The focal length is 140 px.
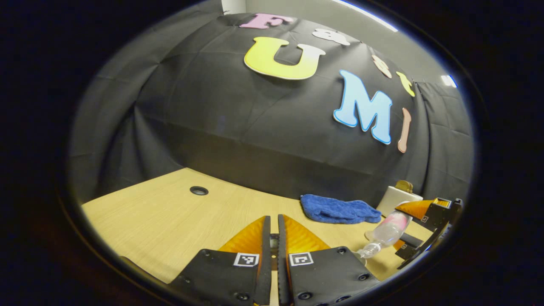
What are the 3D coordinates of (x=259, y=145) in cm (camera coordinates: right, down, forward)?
(-4.8, -5.1, 47.4)

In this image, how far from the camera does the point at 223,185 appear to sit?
0.452 meters

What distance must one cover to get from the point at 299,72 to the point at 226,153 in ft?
1.513

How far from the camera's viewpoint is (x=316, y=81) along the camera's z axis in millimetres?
448

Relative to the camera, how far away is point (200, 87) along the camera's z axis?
417 millimetres

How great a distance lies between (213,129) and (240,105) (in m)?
0.143

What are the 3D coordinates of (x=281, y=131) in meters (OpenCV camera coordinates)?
(0.029, -0.103, 0.469)

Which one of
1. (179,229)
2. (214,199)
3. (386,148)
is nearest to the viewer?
(179,229)

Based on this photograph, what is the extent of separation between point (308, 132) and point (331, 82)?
284mm

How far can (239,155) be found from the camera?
0.480 m

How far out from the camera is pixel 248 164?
0.487 m

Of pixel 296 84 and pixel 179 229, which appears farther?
pixel 296 84

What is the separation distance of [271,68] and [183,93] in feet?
1.246

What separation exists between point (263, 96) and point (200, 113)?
251 millimetres

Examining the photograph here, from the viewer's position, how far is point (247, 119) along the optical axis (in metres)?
0.457

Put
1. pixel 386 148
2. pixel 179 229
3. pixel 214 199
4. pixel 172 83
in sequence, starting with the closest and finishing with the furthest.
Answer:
pixel 179 229
pixel 214 199
pixel 172 83
pixel 386 148

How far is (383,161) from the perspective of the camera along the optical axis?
49.5 centimetres

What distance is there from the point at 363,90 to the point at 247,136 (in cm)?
58.0

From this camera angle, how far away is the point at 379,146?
48.4cm

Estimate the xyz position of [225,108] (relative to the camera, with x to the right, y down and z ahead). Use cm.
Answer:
(-17.5, -20.6, 44.3)

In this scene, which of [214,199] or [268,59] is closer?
[214,199]

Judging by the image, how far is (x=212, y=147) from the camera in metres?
0.472

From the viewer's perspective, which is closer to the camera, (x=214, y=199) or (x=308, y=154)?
(x=214, y=199)
